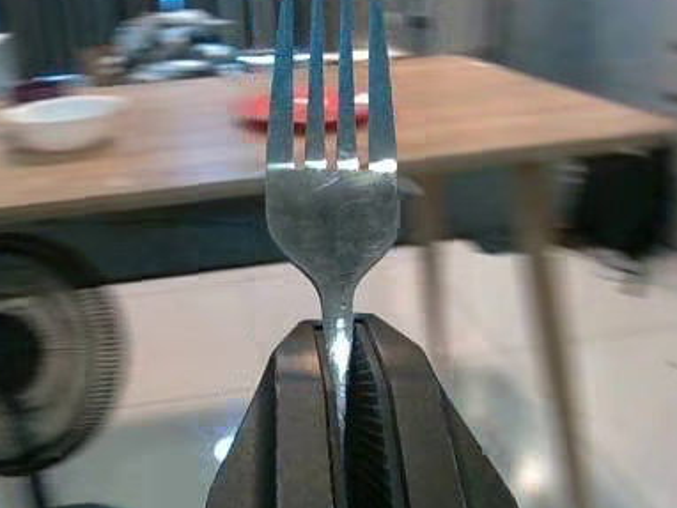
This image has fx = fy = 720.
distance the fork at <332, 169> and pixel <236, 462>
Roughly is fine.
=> about 6 centimetres
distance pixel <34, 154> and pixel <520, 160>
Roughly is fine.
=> about 59 centimetres
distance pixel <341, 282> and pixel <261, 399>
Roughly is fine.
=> about 4 centimetres
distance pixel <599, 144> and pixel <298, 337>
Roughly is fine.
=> about 86 centimetres
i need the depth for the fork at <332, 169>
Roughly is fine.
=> about 12 centimetres
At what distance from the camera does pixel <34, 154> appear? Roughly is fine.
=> about 86 centimetres
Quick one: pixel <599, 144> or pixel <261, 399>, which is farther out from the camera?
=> pixel <599, 144>
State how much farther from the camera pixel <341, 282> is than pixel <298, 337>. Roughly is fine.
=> about 2 centimetres
